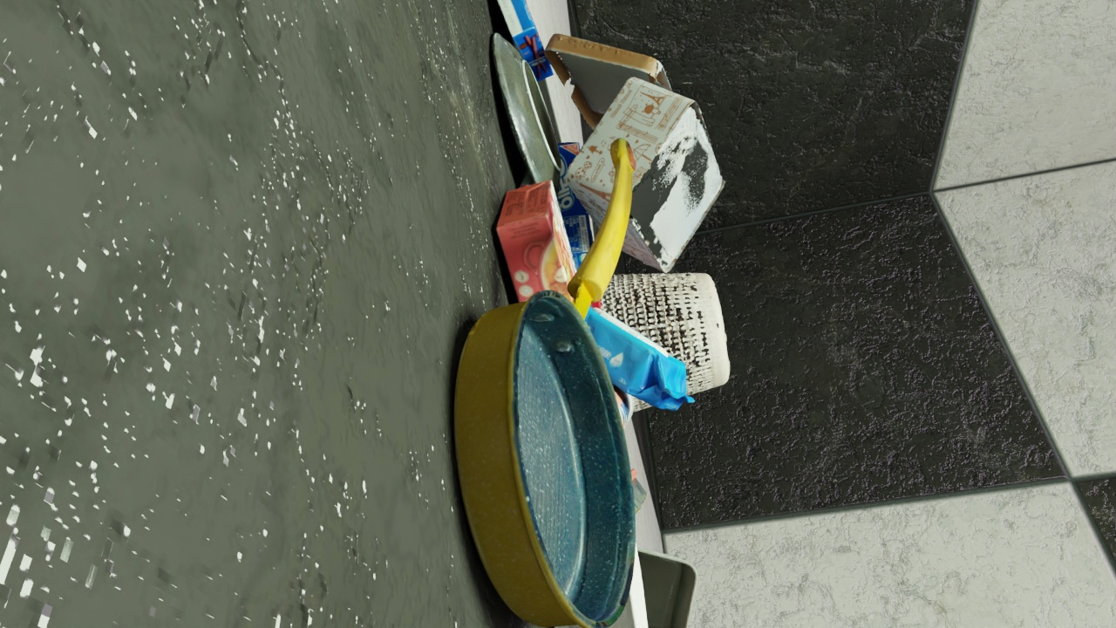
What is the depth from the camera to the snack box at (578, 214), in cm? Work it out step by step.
Opposite edges: (559, 143), (582, 260)
Actual size across the view ~ 13.3 cm
Size in the image = sqrt((582 - 559)**2 + (260 - 143)**2) = 119 px
Focal length ~ 800 px
Depth = focal length * actual size / size in the image = 800 * 13.3 / 119 = 89.4 cm
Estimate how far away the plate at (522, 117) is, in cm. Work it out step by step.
Opposite edges: (500, 34), (548, 181)
Actual size across the view ~ 15.5 cm
Size in the image = sqrt((548 - 500)**2 + (181 - 34)**2) = 155 px
Depth = focal length * actual size / size in the image = 800 * 15.5 / 155 = 80.0 cm
